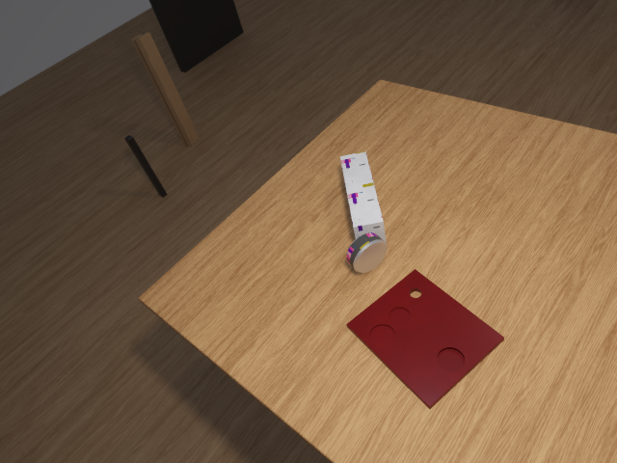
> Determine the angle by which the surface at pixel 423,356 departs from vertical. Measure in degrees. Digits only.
90
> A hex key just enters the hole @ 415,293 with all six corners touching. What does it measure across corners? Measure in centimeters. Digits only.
2.3
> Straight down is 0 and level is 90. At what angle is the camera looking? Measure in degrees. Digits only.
44
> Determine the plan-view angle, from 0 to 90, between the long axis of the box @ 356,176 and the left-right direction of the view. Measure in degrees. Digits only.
86
